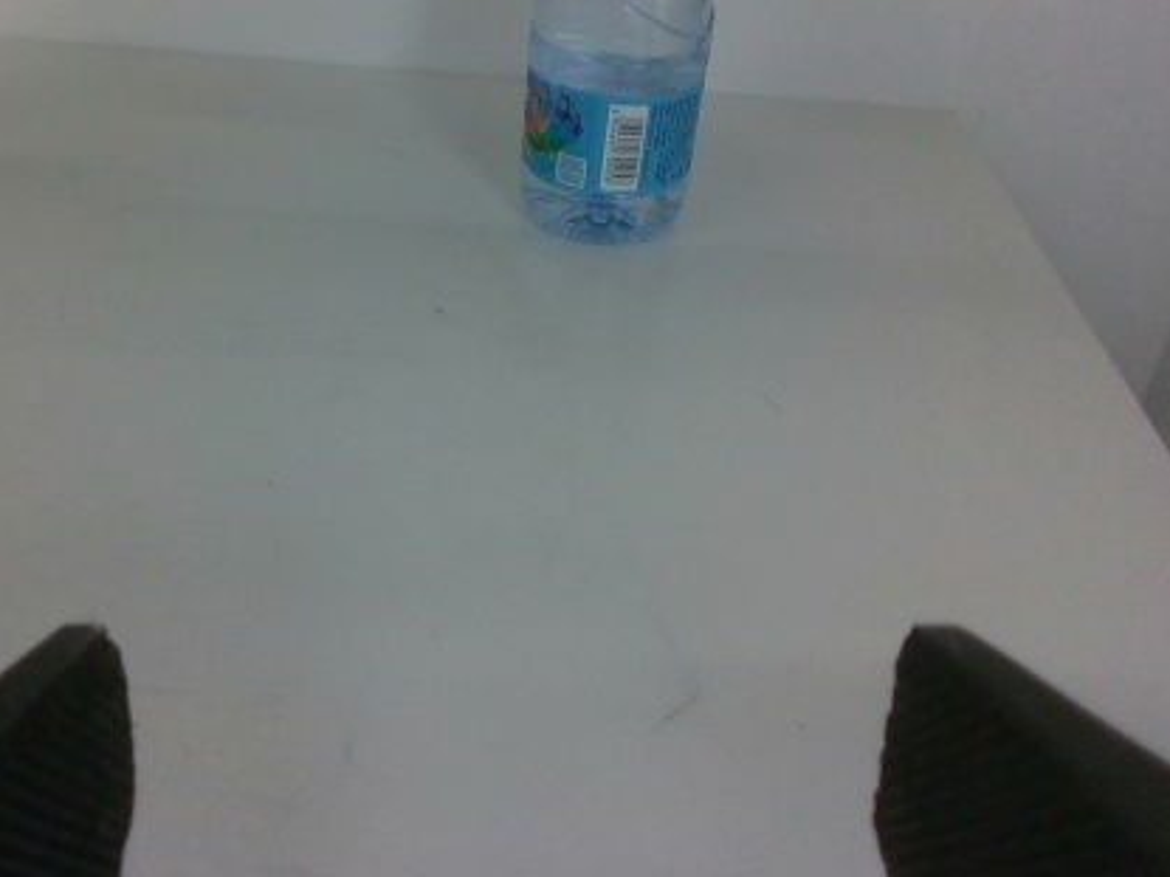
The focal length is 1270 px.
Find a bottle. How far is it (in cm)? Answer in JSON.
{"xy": [621, 26], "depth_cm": 44.0}
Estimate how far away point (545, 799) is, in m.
0.268
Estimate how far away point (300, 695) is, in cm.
28.9
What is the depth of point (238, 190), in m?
0.505
